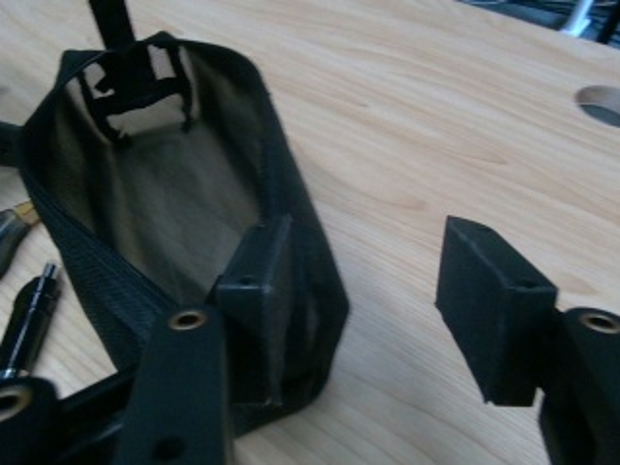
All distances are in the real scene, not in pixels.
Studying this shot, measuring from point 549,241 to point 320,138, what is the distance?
0.146 meters

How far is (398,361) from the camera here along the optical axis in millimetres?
180

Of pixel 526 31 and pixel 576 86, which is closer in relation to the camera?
pixel 576 86

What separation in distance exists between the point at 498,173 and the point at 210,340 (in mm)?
230

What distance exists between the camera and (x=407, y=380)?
17.4 centimetres

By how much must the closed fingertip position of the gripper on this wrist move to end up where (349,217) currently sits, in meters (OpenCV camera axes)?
(0.009, -0.014, 0.117)

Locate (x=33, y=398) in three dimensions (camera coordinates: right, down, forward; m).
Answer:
(-0.037, 0.022, 0.057)

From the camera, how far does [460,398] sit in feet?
0.556

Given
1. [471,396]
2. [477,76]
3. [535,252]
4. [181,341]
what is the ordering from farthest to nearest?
[477,76]
[535,252]
[471,396]
[181,341]

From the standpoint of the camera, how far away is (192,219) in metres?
0.220

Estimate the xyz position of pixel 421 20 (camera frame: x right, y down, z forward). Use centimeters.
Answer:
(9.8, -18.7, 36.5)

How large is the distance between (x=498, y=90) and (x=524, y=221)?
125mm

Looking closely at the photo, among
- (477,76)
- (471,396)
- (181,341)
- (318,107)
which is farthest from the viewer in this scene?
(477,76)

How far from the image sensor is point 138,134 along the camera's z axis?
0.809 ft

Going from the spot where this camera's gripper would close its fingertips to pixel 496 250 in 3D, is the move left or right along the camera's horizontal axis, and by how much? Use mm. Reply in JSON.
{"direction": "right", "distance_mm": 25}

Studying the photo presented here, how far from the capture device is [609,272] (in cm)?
20.6

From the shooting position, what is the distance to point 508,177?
247mm

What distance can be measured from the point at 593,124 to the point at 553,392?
0.277 m

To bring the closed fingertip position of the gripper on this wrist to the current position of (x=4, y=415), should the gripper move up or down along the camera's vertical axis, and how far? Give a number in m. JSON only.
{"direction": "down", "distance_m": 0.017}

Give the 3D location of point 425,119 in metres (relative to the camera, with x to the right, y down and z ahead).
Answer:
(0.078, -0.076, 0.281)

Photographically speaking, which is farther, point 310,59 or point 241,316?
point 310,59

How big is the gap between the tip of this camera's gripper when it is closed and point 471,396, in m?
0.100

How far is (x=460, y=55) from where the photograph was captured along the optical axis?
1.083 feet

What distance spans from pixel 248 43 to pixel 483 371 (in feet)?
1.079

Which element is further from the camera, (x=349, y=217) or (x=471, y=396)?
(x=349, y=217)

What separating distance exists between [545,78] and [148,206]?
295 millimetres

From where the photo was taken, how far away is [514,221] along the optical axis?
22.6cm
